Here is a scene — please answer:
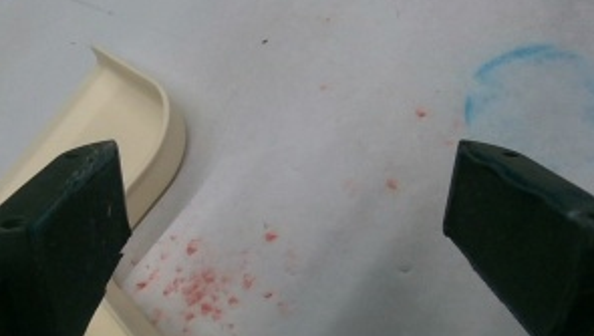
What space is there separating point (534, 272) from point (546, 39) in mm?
110

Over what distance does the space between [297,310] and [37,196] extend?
9.0 cm

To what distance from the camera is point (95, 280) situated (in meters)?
0.09

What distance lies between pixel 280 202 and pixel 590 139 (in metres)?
0.10

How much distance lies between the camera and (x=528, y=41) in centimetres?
16.1

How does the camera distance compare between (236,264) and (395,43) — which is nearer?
(236,264)

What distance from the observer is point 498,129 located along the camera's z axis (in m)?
0.15

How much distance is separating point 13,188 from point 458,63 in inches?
8.56

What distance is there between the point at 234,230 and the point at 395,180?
0.200ft

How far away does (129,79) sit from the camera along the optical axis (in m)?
0.21

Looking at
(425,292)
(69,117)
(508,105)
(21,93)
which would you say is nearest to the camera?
(425,292)

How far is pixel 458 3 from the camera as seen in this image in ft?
0.59

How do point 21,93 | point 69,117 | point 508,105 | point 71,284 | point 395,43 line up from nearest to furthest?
point 71,284
point 508,105
point 395,43
point 69,117
point 21,93

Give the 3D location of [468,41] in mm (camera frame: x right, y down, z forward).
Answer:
(62, -46, 169)

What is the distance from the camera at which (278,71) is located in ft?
0.64

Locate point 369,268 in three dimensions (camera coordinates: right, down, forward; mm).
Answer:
(23, 32, 139)

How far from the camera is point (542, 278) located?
0.08 meters

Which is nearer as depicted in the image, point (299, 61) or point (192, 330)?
point (192, 330)

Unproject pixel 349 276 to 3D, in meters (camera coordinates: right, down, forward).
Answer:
(0.017, 0.035, 0.140)

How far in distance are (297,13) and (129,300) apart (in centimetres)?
14.6

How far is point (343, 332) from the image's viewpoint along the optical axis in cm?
13.2

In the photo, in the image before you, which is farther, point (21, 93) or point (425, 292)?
point (21, 93)

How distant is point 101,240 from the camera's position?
89 millimetres
